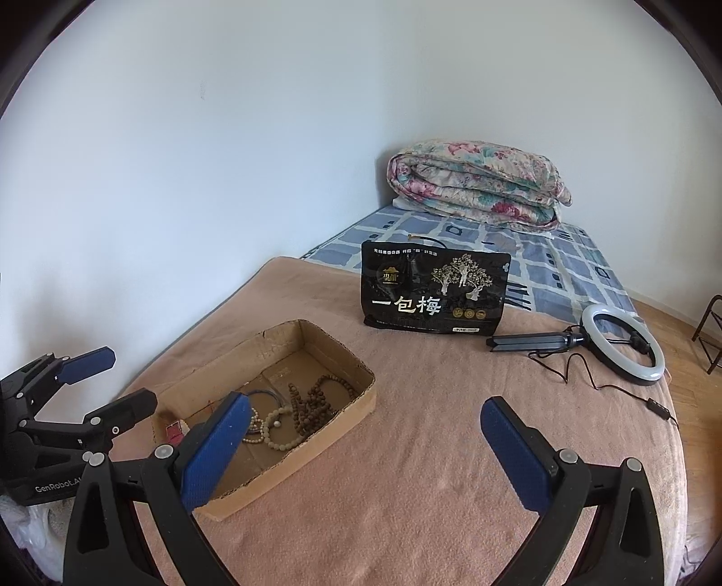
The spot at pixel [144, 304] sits 15.0in from the camera.
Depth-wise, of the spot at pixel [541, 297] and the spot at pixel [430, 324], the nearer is the spot at pixel [430, 324].
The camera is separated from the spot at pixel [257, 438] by 11.8in.
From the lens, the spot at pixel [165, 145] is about 12.5in away.
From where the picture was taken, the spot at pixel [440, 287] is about 16.8in away.
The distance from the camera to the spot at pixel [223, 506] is 7.7in.
